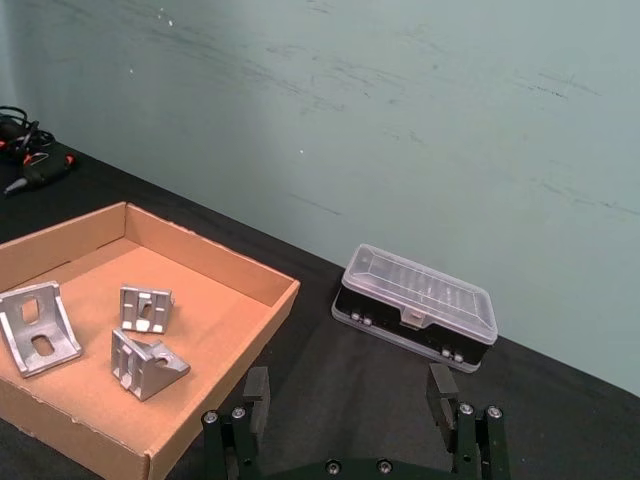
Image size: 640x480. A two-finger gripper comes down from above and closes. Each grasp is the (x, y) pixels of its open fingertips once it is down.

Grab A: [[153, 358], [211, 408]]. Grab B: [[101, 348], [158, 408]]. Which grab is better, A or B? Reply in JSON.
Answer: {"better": "B", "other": "blocked"}

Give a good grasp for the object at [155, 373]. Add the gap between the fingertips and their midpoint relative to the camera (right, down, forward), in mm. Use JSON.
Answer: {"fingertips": [[100, 354], [162, 401]], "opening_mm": 57, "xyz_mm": [-124, 90, 258]}

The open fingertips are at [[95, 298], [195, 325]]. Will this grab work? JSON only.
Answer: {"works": true}

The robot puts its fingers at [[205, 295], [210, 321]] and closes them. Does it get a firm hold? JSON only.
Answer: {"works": false, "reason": "misses"}

